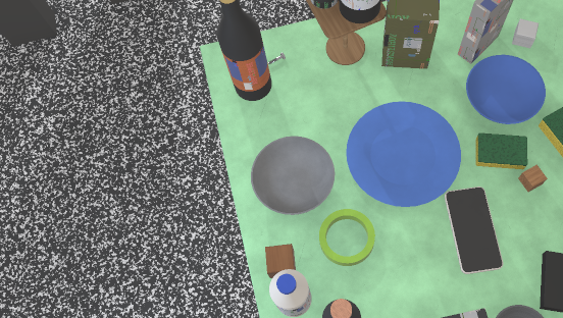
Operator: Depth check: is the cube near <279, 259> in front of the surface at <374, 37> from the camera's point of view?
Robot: yes
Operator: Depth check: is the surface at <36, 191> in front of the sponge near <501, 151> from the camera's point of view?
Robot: no
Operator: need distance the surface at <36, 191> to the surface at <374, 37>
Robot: Somewhere around 137.5cm.
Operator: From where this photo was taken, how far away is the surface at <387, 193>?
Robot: Roughly 110.9cm from the viewpoint.
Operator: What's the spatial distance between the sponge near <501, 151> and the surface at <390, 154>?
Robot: 20.7cm
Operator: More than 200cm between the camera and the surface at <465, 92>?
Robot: no
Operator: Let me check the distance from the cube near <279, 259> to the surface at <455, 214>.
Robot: Roughly 33.1cm.
